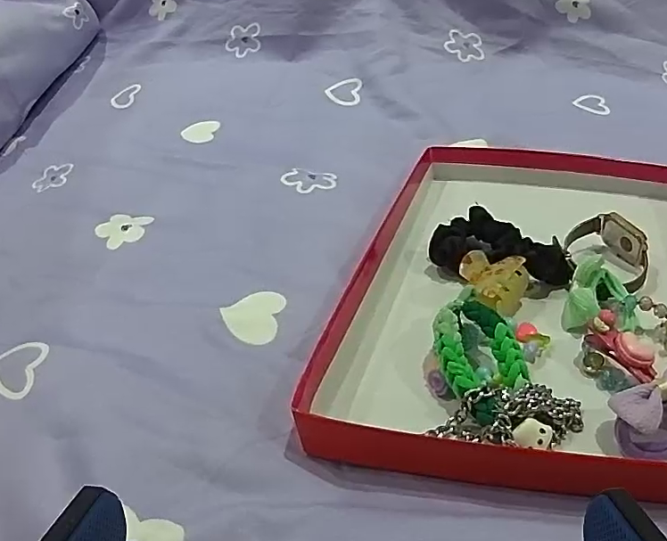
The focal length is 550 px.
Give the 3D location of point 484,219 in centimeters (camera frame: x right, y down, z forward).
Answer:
(9.4, -3.3, 33.7)

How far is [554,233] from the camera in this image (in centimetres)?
35.5

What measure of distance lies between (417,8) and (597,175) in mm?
278

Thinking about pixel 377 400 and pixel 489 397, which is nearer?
pixel 489 397

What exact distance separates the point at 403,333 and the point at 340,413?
0.06 m

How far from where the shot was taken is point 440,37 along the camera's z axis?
21.09 inches

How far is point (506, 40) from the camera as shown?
1.749ft

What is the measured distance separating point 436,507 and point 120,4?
69.3 cm

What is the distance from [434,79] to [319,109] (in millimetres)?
116

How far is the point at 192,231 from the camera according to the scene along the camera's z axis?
37.2 centimetres

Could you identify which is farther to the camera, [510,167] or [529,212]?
[510,167]

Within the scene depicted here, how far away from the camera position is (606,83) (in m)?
0.50

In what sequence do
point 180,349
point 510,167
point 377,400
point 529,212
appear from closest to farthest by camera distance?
point 377,400 → point 180,349 → point 529,212 → point 510,167

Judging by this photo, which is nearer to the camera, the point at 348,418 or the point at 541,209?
the point at 348,418

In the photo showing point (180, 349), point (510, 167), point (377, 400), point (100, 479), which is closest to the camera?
point (100, 479)

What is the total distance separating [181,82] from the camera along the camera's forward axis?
0.56 meters

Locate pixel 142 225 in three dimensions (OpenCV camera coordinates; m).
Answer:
(-0.138, -0.034, 0.383)

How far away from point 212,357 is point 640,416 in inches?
8.00

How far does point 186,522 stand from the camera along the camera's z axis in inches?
7.64

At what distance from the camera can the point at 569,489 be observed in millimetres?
184

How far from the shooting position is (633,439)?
0.20 metres

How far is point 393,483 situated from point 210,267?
185mm

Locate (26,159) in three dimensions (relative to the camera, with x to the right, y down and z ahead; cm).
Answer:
(-31.6, -12.2, 50.1)
